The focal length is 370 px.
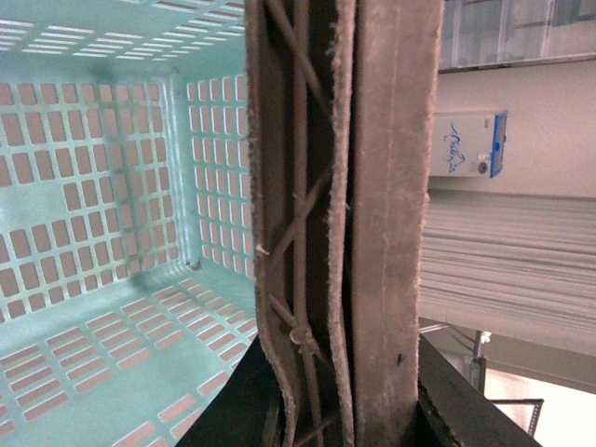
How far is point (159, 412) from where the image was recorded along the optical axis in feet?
0.819

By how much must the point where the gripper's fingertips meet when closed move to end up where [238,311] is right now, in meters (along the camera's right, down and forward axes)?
(-0.064, 0.056, 0.243)

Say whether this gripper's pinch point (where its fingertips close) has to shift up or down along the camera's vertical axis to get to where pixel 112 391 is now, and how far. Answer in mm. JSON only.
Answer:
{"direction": "down", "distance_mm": 95}

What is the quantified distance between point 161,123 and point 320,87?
1.003 feet

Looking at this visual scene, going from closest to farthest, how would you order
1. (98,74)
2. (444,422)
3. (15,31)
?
1. (444,422)
2. (15,31)
3. (98,74)

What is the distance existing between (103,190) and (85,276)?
7.7 centimetres

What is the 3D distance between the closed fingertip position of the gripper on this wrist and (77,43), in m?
0.249

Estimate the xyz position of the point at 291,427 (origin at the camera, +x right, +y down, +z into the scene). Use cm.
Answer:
(-0.1, 3.4, 6.3)

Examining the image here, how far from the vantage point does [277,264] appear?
0.246 ft

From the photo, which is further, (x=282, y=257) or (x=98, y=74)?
(x=98, y=74)

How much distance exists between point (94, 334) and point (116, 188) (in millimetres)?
126

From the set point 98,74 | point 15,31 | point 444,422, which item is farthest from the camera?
point 98,74

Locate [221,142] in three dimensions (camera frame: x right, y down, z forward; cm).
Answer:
(-6.7, -7.4, 32.4)

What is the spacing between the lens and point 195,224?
378 mm

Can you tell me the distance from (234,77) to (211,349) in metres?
0.218

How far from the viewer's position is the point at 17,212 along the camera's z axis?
0.907ft

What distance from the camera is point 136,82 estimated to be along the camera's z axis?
31.2 centimetres

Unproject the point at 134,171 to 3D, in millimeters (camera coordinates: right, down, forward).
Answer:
(-146, -51, 332)

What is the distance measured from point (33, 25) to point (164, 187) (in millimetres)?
174

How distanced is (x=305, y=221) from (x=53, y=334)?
0.324 m

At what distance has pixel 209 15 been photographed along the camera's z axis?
209 millimetres

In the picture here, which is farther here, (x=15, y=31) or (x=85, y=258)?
(x=85, y=258)

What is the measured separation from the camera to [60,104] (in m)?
0.277

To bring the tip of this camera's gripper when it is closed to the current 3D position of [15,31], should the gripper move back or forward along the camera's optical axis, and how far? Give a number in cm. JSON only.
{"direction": "forward", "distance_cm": 10.0}

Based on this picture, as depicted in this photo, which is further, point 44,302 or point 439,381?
point 44,302

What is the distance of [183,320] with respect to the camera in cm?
33.1

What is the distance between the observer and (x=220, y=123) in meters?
0.318
